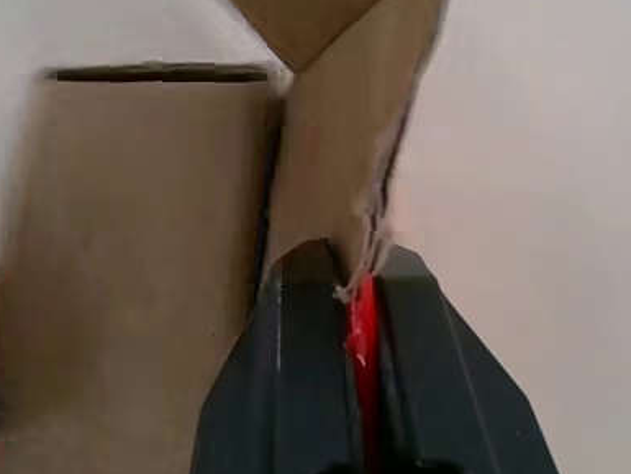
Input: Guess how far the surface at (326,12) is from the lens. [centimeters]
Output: 10.9 cm
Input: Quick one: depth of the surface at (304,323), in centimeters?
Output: 6.6 cm
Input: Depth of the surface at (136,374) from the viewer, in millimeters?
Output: 113 mm
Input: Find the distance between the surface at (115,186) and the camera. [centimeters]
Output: 12.2 cm
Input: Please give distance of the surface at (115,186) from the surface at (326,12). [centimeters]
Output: 5.1 cm
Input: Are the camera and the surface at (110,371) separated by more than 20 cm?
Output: no
